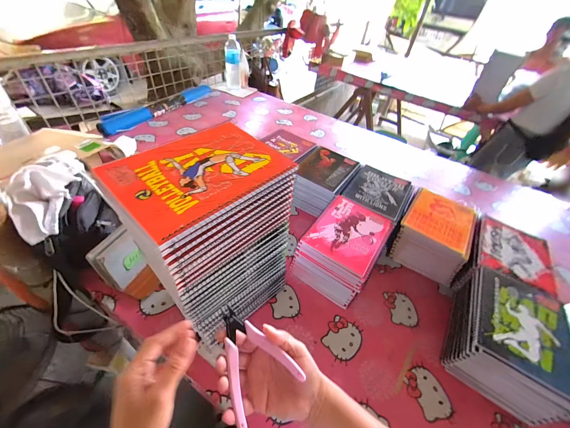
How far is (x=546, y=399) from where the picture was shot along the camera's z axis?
395mm

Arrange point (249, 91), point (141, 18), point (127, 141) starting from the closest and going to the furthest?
point (127, 141) → point (249, 91) → point (141, 18)

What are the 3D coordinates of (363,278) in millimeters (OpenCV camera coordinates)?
(156, 128, 490)

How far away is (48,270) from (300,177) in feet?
1.96

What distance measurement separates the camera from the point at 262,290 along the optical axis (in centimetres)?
49.4

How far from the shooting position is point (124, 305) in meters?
0.51

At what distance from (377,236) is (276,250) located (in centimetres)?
26.3

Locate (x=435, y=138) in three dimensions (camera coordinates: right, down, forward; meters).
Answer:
(1.345, -0.670, 2.194)

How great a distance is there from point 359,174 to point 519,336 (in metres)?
0.49

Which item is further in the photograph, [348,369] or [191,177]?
[348,369]

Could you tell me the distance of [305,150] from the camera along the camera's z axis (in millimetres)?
798

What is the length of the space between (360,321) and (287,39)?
1881 millimetres

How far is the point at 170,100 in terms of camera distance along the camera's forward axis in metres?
1.09

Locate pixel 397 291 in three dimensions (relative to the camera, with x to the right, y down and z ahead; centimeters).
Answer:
(27.8, 19.0, 60.4)

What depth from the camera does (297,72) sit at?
6.507 ft

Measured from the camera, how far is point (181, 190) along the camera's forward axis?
27.6cm

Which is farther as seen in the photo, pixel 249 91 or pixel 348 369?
pixel 249 91

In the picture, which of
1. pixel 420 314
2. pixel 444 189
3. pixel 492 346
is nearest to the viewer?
pixel 492 346

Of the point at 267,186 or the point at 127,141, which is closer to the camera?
the point at 267,186

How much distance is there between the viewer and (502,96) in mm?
1943

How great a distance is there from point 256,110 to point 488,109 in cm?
159.8

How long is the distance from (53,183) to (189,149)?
0.34 m

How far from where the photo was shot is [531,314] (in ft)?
1.52
